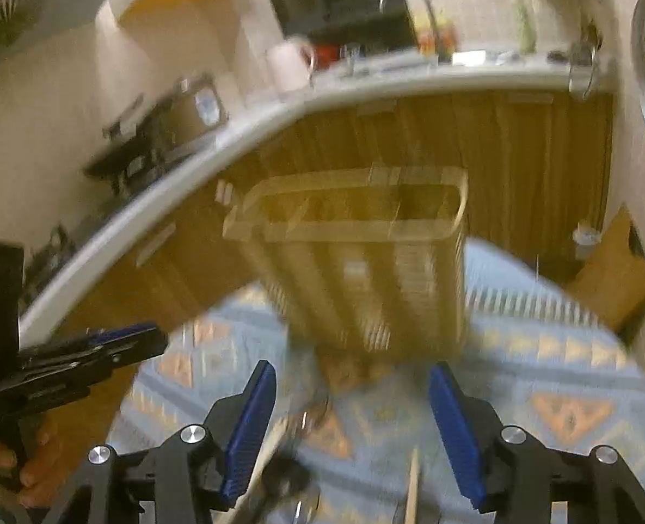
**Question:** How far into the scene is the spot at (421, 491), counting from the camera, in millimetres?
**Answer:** 198 millimetres

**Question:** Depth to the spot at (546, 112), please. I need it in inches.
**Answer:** 30.2 inches

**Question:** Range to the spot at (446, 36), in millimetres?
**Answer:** 1133 millimetres

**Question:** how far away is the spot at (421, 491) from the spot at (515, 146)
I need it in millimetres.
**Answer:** 1034 millimetres

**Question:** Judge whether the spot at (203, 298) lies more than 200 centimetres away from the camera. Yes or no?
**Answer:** No

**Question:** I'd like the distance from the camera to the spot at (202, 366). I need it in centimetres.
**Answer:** 36.8 centimetres

